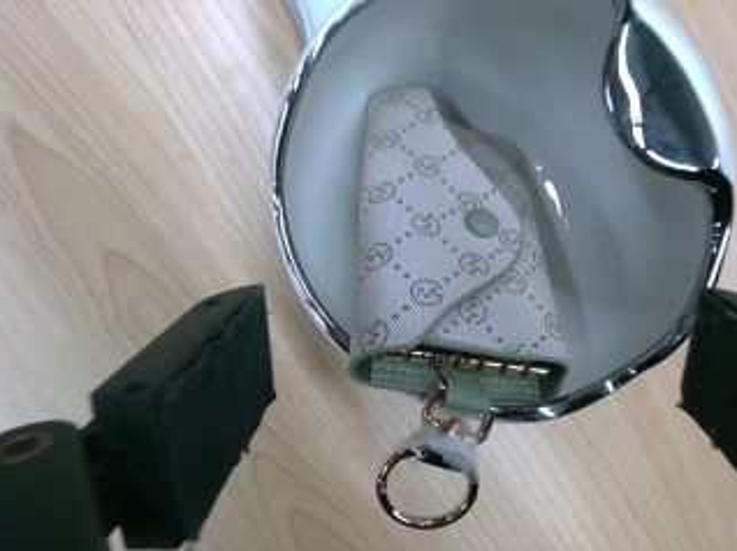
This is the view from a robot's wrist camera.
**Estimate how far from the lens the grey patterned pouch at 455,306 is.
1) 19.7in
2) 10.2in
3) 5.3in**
3

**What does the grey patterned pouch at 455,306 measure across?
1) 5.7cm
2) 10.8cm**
1

